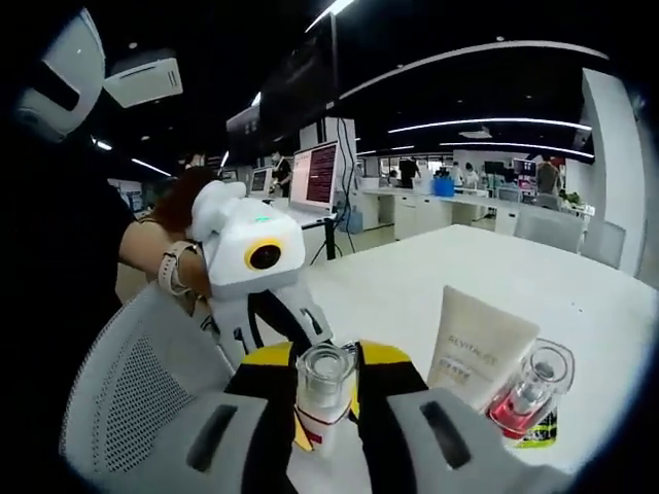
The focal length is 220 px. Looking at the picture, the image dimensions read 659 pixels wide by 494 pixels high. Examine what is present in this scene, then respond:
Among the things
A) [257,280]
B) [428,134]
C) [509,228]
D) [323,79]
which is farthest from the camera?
[428,134]

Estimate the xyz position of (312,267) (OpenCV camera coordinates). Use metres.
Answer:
(-0.045, 0.062, 0.637)

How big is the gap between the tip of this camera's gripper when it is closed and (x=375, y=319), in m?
0.269

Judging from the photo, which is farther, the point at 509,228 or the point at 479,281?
the point at 509,228

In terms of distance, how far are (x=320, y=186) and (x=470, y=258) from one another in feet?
1.778

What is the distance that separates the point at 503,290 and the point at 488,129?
231.14 inches

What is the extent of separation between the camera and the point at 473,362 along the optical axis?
8.4cm

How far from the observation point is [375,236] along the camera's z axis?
11.537ft

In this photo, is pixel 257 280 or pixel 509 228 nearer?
pixel 257 280

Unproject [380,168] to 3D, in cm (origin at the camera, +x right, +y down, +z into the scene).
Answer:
(131.6, -194.7, 507.1)

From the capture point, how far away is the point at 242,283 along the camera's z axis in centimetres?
14.5

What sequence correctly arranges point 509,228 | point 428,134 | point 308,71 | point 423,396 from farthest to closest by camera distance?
point 428,134 → point 509,228 → point 308,71 → point 423,396

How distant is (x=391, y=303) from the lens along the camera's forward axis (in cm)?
41.9

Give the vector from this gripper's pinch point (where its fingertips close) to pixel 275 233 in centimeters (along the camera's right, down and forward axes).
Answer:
(-4.5, -6.4, 0.8)

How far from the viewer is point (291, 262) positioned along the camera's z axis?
15.8 cm

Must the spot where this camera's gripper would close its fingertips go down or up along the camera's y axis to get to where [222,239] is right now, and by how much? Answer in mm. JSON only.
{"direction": "up", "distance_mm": 60}

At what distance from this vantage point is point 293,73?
54.9 cm

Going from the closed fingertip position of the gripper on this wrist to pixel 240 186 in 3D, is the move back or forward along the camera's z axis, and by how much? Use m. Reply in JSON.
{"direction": "forward", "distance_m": 0.033}

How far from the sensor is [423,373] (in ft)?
0.782

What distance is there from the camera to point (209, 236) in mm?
141

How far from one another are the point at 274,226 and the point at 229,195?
0.157 ft

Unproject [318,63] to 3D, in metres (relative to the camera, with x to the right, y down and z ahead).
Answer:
(-0.025, -0.503, 0.439)

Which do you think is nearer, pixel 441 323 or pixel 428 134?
pixel 441 323

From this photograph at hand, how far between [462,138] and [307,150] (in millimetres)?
5656

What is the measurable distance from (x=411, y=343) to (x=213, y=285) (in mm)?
297

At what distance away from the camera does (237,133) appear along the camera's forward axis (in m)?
1.445

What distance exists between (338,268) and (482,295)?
39.4 cm
